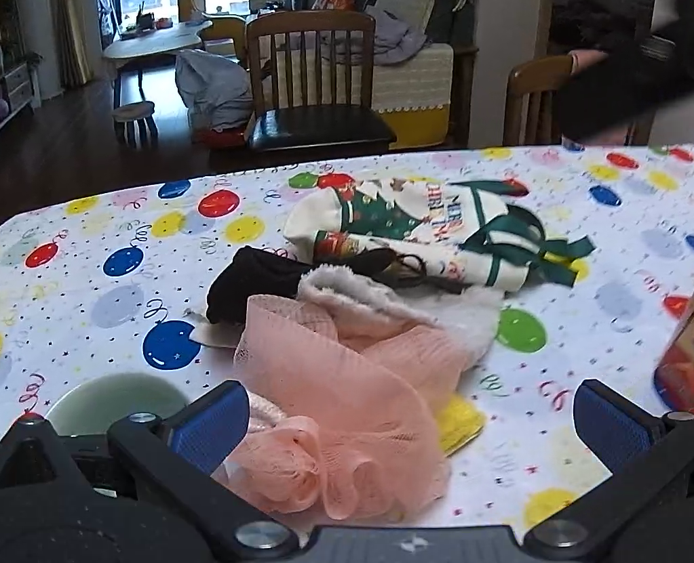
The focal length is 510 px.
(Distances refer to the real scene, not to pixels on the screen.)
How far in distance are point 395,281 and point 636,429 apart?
285 mm

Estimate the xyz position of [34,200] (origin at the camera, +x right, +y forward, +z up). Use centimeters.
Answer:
(-161.7, 223.5, 39.0)

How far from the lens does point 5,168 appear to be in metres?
2.628

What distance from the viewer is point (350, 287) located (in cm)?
25.8

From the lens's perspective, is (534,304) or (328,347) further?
(534,304)

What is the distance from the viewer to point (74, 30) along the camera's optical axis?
12.060ft

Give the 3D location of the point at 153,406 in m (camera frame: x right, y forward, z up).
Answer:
(-0.095, 0.230, -0.060)

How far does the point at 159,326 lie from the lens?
0.366 m

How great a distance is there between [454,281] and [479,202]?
105mm

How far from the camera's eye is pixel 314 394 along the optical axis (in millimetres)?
217

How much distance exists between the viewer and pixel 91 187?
2.302 m

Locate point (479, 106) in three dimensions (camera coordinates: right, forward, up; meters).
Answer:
(0.566, 2.070, 0.763)

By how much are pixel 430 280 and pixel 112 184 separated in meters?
2.330

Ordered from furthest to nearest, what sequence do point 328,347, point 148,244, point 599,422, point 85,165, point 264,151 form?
point 85,165, point 264,151, point 148,244, point 328,347, point 599,422

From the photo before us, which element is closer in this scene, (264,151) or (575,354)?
(575,354)

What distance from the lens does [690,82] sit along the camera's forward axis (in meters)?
0.080

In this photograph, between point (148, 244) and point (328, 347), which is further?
point (148, 244)

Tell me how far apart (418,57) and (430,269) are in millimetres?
1652

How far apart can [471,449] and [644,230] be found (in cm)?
32.4

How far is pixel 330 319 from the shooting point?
10.02 inches

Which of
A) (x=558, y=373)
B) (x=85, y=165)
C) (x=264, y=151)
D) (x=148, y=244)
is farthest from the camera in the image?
(x=85, y=165)

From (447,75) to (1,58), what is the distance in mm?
3408

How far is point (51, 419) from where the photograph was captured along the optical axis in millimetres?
208
